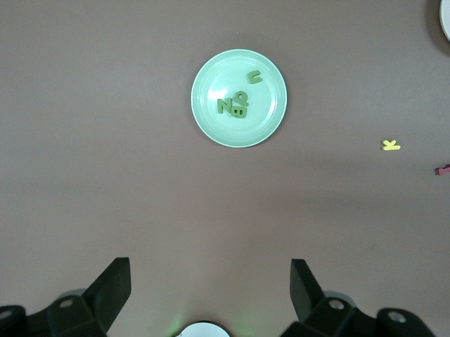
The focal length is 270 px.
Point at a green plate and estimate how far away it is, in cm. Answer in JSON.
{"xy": [240, 94], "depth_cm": 58.1}
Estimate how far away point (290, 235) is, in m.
0.64
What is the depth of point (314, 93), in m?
0.58
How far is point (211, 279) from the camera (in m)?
0.68
